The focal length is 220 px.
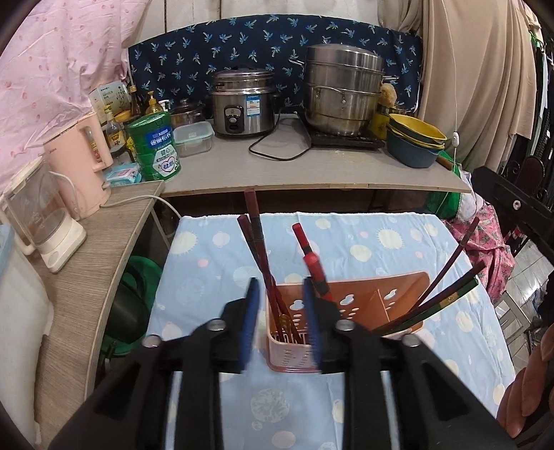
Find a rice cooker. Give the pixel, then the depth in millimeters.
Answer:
(242, 101), 661 millimeters

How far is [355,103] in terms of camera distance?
23.76 inches

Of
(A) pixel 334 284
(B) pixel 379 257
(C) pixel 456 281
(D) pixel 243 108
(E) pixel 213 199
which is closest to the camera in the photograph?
(C) pixel 456 281

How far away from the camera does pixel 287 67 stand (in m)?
0.813

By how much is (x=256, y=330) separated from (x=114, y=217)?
41.7 cm

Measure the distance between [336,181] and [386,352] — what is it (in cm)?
54.7

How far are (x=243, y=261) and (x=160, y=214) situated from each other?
41.6 cm

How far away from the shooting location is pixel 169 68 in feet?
2.476

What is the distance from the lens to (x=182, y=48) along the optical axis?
0.691 m

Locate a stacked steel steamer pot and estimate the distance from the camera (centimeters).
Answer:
(342,90), 57.4 centimeters

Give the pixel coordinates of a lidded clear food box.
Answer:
(192,136)

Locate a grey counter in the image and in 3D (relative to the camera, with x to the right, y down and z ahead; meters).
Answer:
(316, 169), at (0.113, -0.161, 0.614)

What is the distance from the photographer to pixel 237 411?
209 millimetres

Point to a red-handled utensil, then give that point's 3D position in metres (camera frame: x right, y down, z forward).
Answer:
(310, 258), at (0.018, 0.018, 0.116)

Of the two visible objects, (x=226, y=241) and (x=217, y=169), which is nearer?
(x=226, y=241)

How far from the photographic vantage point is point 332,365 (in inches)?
2.52

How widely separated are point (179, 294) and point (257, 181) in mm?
346

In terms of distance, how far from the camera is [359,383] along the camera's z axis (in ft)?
0.155

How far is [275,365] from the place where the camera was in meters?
0.242

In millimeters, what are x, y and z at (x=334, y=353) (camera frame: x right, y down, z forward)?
(20, 45, 66)

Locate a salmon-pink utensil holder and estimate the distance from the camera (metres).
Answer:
(351,304), 0.239 metres

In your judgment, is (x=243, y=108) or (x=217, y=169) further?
(x=243, y=108)

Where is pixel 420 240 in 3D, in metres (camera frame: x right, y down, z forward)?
(0.339, 0.038, 0.442)
